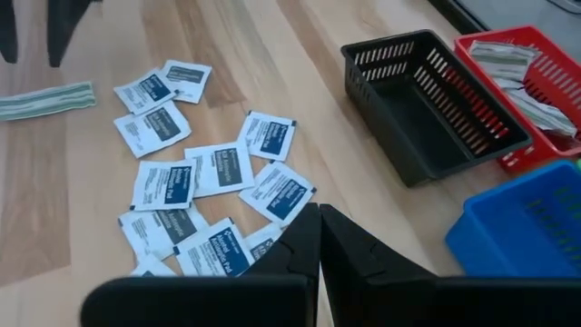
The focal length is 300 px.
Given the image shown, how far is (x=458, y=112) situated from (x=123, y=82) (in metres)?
0.349

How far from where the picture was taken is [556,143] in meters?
0.301

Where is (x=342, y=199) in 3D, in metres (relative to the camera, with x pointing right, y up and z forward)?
(0.046, -0.031, 0.263)

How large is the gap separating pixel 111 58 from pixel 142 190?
17.4 centimetres

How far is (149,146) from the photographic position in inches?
10.60

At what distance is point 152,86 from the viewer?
304mm

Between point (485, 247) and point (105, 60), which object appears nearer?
point (485, 247)

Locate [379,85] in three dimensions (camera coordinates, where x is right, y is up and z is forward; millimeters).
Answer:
(100, 89, 335)

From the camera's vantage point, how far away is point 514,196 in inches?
9.64

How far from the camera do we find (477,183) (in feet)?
0.936

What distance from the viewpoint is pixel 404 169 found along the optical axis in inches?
10.34

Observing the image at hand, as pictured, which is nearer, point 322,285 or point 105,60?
point 322,285

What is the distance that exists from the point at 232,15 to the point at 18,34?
0.785 ft

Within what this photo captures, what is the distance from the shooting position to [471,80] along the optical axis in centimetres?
28.3

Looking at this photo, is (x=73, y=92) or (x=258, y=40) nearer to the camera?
(x=73, y=92)

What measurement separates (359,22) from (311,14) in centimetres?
6.5

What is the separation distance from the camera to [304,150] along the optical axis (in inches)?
11.24
